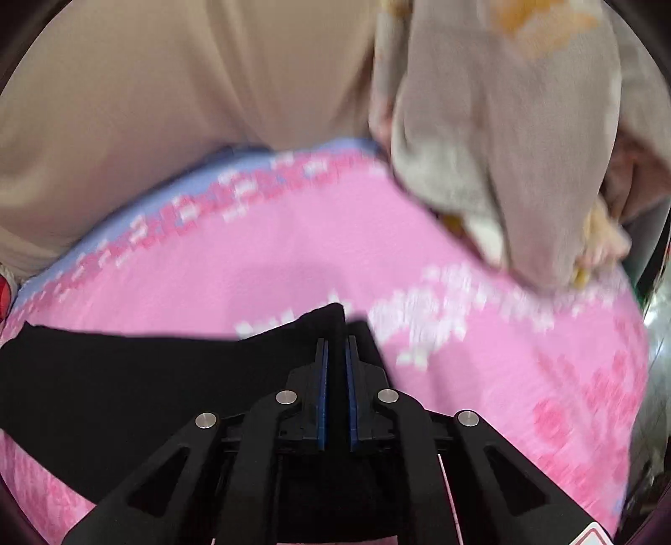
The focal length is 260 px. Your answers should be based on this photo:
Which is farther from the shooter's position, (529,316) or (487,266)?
(487,266)

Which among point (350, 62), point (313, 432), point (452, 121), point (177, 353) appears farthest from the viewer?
point (350, 62)

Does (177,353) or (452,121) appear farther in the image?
(452,121)

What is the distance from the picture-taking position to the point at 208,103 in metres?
0.28

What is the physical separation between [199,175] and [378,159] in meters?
0.30

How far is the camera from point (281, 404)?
7.4 centimetres

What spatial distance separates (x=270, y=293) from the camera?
0.655 ft

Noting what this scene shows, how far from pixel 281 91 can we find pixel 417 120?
0.19m

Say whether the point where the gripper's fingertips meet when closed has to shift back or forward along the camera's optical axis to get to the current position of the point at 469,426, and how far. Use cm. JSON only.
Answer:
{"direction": "back", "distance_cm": 6.7}

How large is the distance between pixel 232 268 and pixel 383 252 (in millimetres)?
135

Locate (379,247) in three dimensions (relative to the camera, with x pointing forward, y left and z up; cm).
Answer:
(22.0, -3.7, 2.8)

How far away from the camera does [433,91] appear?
0.669ft

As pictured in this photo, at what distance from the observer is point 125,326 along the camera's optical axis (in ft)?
0.63

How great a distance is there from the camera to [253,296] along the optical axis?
19.9 cm

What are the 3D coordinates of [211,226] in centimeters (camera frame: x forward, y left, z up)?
(28.5, 15.2, 6.6)

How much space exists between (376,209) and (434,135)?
0.11m

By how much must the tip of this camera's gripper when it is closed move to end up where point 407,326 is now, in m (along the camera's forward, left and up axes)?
(0.035, -0.045, 0.006)

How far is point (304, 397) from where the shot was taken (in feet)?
0.27

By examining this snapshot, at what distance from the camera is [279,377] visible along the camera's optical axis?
0.14 meters

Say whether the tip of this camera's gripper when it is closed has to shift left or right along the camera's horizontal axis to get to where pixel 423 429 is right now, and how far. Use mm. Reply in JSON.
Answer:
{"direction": "right", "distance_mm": 24}

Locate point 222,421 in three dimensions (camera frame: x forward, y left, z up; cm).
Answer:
(6.7, 3.6, -4.4)

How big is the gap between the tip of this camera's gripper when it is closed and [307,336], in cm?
3.7

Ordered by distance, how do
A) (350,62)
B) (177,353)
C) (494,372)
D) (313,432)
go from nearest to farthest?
(313,432) < (494,372) < (177,353) < (350,62)

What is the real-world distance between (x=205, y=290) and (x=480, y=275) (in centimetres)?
23.5

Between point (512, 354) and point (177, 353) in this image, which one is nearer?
point (512, 354)

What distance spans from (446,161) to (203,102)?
0.34 metres

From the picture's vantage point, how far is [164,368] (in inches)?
6.19
